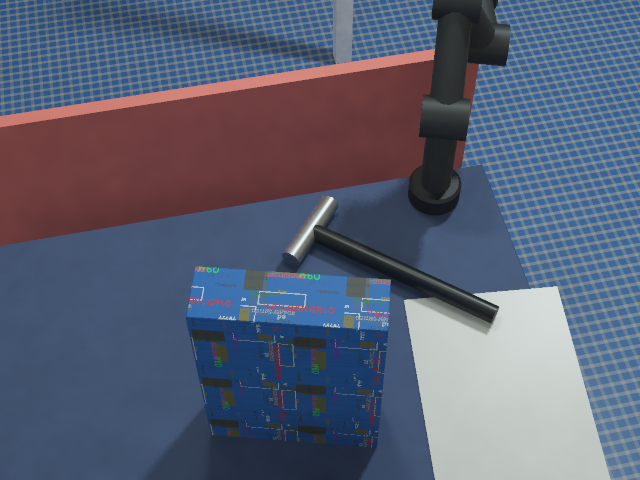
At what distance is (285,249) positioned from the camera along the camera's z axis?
4.552 feet

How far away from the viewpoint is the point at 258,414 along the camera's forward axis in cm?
119.7

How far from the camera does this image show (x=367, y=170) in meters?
1.612

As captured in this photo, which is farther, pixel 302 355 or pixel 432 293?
pixel 432 293

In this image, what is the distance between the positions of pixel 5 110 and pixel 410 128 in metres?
1.595

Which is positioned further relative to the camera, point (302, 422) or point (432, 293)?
point (432, 293)

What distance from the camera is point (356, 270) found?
1.394 metres

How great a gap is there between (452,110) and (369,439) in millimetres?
422

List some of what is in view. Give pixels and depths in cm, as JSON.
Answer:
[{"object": "hammer", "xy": [379, 262], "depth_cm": 137.0}]

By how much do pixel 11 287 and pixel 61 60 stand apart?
165.0 centimetres

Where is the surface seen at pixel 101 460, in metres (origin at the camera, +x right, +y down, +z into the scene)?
(-0.262, 0.265, 1.238)

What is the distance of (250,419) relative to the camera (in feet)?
3.969

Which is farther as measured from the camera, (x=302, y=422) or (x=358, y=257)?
(x=358, y=257)

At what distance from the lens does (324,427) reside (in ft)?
3.972

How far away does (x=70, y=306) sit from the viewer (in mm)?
1363

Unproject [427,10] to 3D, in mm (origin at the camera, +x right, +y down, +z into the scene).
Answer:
(314, -670, 3008)

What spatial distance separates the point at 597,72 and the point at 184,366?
1.919m

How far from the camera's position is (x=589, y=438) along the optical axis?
1.249 metres
